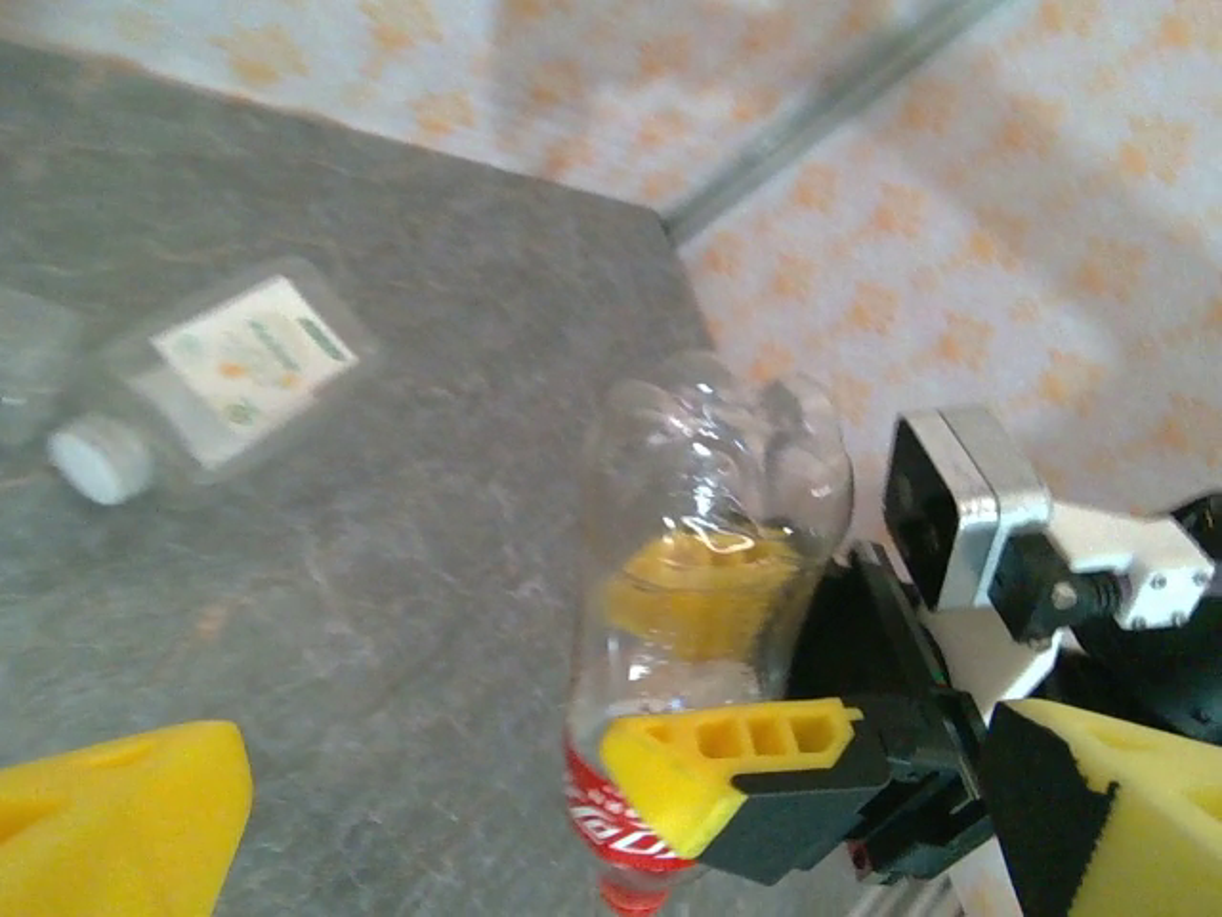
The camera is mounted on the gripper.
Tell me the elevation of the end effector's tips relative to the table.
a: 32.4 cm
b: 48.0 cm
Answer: a
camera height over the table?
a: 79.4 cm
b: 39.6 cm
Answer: b
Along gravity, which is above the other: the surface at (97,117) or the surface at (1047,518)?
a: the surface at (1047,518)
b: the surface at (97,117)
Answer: a
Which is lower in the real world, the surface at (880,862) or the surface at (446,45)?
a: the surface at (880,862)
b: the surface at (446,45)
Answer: b
